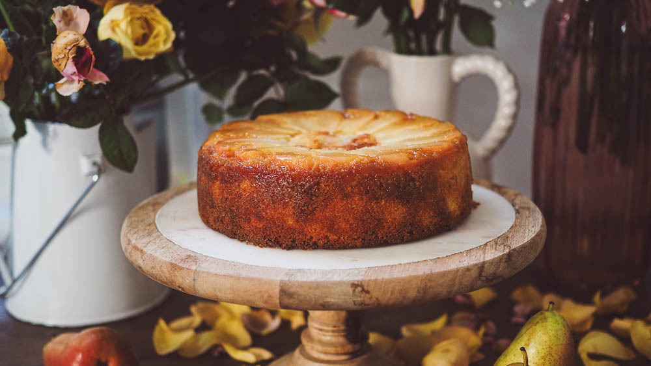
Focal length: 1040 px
(1) Compute the depth of the upside down pear cake located at (x=333, y=179) in camera coordinates. I need it in cm. Round it.
Solution: 80
(2) Tell me which of the white enamel pitcher located at (x=439, y=91) and the wooden cake stand rim located at (x=332, y=282) sits nearer to the lens.
Solution: wooden cake stand rim
(3) The wooden cake stand rim located at (x=332, y=282) length, in cm? Round it.
Solution: 29
(4) Give me the longest visible dimension of the upside down pear cake located at (x=333, y=179). I need it in cm. Round it.
Solution: 21
(5) Would the white enamel pitcher handle located at (x=502, y=97) go between two walls 12 cm apart?
Solution: Yes
